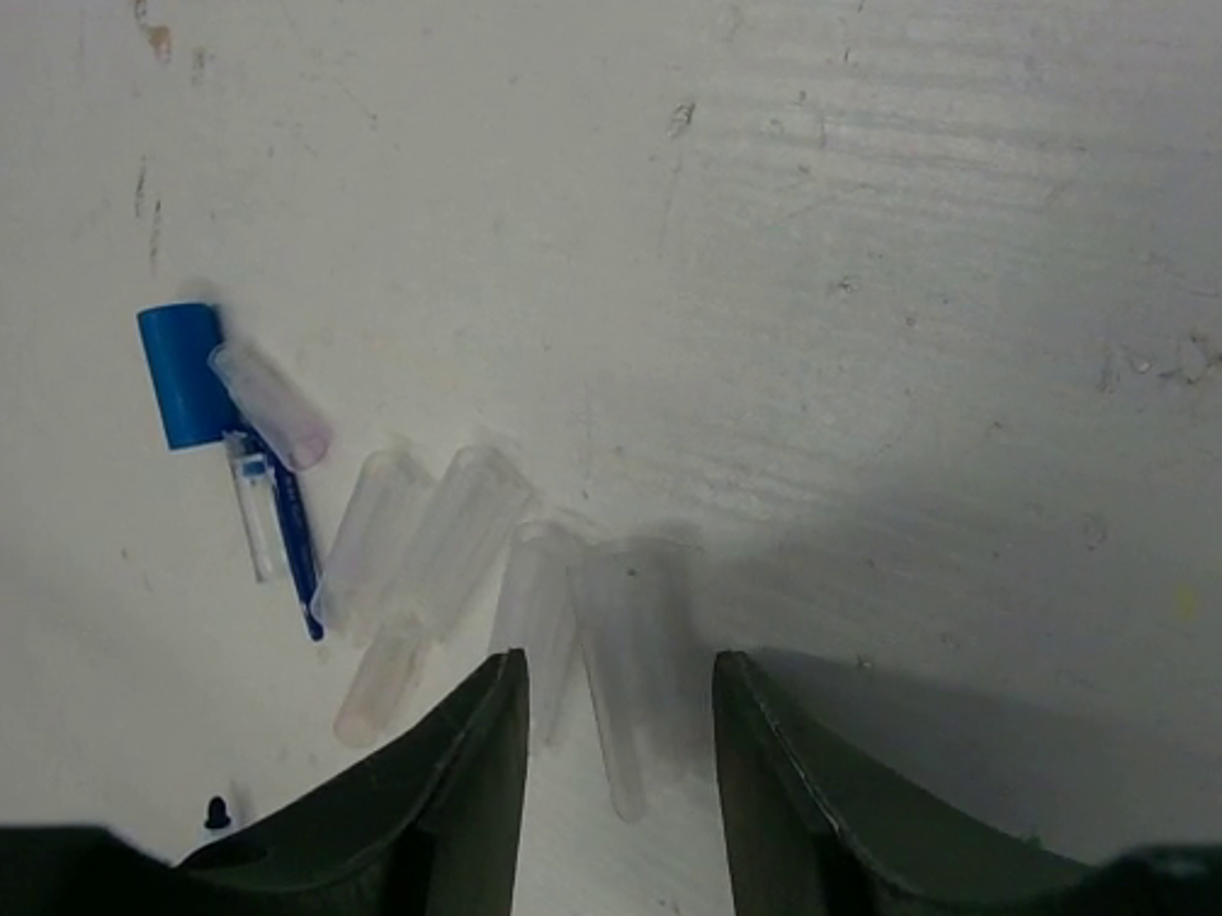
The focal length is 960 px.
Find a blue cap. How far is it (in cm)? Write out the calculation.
Location: (180, 334)
Edge pixels: (174, 305), (207, 442)
Apparent size = √((207 - 174)² + (442 - 305)²) = 141 px
True size ≈ 3.0 cm
Distance from the camera = focal length × true size / apparent size = 960 × 3.0 / 141 = 20.4 cm
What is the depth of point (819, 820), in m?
0.083
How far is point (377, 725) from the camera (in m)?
0.209
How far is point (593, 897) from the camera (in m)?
0.182
